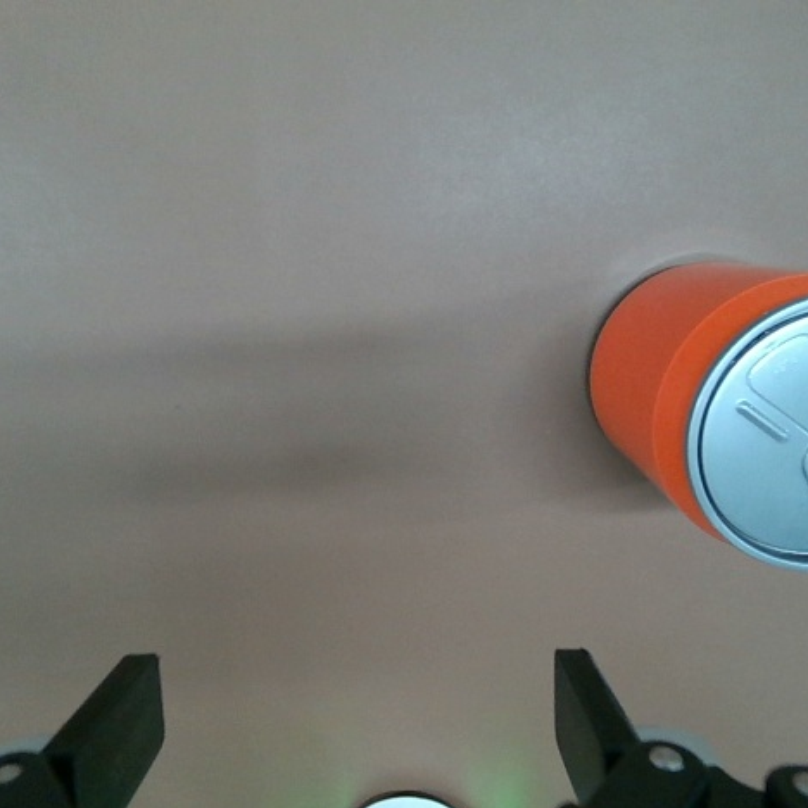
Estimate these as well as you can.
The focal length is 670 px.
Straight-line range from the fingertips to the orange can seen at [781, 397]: 311 mm.
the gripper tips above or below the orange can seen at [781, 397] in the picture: Below.
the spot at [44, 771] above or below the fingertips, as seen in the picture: Below.
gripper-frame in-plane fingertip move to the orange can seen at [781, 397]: Right by 224 mm, up by 46 mm.
